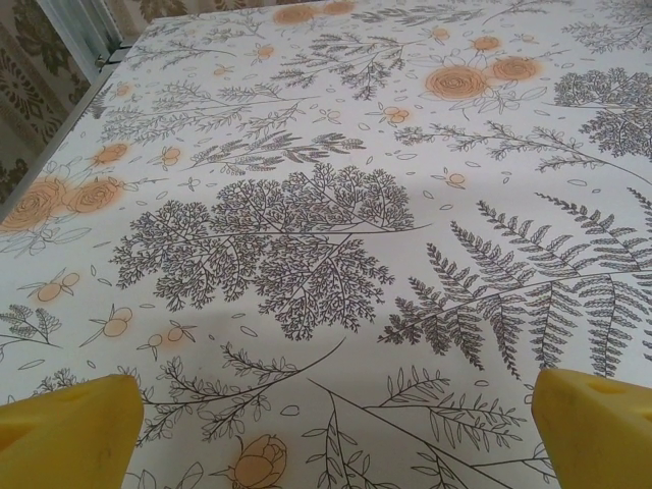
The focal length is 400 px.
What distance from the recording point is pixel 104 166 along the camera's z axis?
25.4 cm

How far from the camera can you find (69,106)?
0.39m

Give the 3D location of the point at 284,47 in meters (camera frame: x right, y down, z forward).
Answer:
(-0.037, -0.162, 0.323)

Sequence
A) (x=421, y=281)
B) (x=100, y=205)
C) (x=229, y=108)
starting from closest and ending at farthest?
1. (x=421, y=281)
2. (x=100, y=205)
3. (x=229, y=108)

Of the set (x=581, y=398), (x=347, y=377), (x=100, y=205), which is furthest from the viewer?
(x=100, y=205)

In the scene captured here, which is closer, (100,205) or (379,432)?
(379,432)

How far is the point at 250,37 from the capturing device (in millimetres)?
342

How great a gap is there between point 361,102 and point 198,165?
0.371 ft

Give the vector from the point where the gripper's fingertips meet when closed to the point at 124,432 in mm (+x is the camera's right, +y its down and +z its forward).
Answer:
(-48, 8, -6)

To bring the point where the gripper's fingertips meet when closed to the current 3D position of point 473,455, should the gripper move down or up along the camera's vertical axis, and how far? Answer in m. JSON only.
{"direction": "down", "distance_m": 0.036}

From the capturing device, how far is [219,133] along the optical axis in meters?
0.26

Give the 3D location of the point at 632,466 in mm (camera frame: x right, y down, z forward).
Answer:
(50, 36, 65)

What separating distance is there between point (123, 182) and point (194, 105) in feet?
0.27

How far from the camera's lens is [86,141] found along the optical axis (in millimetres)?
275

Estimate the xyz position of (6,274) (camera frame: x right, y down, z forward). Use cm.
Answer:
(-17.0, 1.5, 20.7)

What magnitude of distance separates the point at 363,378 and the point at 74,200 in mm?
203

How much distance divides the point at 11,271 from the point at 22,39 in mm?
260

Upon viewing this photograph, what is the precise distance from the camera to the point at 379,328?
0.537ft

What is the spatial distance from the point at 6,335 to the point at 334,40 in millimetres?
293

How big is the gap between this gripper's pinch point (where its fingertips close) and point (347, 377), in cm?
6.2

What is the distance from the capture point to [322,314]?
171 millimetres

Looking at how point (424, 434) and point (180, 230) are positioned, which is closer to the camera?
point (424, 434)

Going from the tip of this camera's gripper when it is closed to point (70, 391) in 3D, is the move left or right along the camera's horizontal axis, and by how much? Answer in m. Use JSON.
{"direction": "left", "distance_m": 0.056}

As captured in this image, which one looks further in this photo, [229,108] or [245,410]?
[229,108]

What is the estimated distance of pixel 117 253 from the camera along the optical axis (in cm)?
20.7

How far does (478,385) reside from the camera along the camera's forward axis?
0.15 metres
